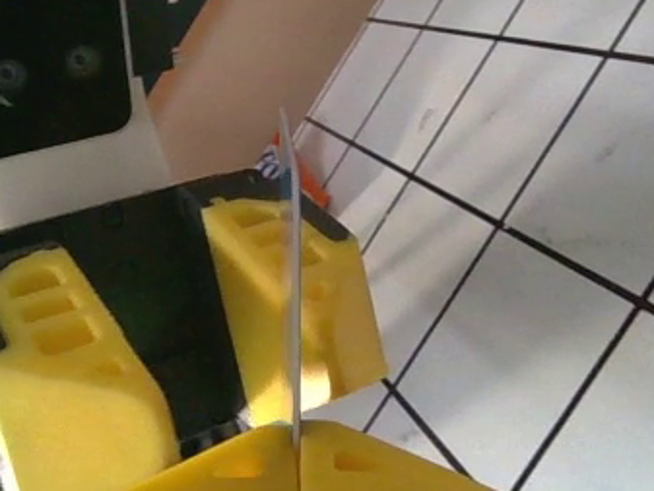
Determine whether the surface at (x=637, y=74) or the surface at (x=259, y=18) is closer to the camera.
the surface at (x=637, y=74)
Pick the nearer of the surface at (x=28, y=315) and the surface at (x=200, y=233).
the surface at (x=28, y=315)
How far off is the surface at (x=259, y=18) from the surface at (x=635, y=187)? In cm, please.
44.9 cm
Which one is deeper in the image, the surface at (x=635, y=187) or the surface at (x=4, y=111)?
the surface at (x=635, y=187)
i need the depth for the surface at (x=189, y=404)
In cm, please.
20.5 cm
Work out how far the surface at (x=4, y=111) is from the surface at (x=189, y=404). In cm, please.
8.9 cm
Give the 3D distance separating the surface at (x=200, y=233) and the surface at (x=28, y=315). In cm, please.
5.4 cm
